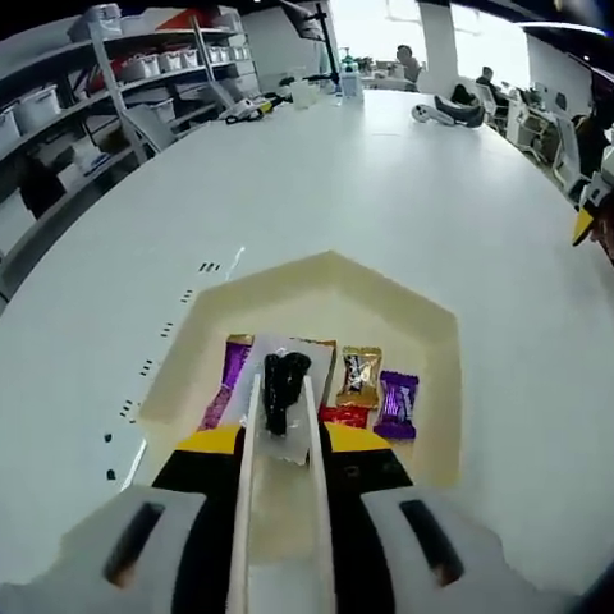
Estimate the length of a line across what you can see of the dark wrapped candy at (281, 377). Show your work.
True span ≈ 4.5 cm
Endpoints: (265, 425), (291, 352)
Span in the image = √((291 − 265)² + (425 − 352)²) = 77 px
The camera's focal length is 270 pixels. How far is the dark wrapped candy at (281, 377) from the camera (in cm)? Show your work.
Depth = focal length × true span / span in the image = 270 × 4.5 / 77 = 15.8 cm
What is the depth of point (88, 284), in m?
0.329
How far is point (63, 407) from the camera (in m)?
0.200
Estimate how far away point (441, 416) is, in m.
0.128
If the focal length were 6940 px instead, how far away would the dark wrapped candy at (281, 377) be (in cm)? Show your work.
Depth = focal length × true span / span in the image = 6940 × 4.5 / 77 = 405.6 cm
